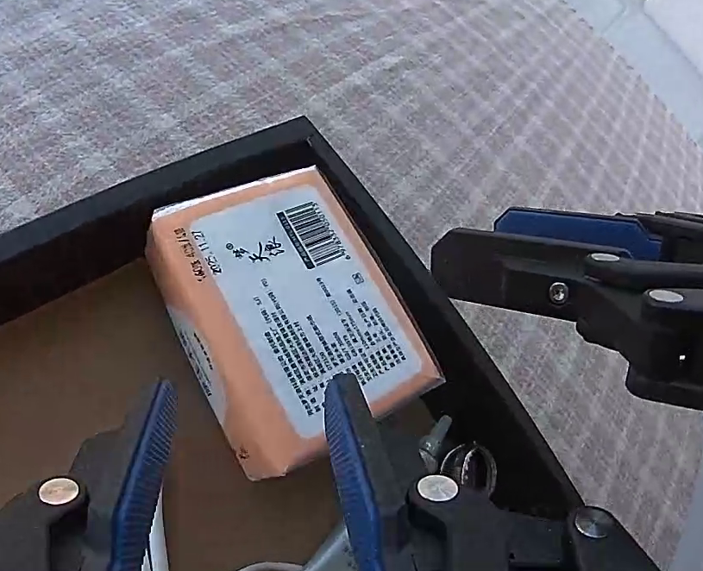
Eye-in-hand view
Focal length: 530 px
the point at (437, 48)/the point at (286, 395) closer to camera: the point at (286, 395)
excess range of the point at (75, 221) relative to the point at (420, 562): 4.1 in
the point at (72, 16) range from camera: 10.9 in
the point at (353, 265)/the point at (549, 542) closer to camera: the point at (549, 542)
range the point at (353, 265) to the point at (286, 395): 2.5 in
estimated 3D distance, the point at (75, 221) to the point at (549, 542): 7.2 in
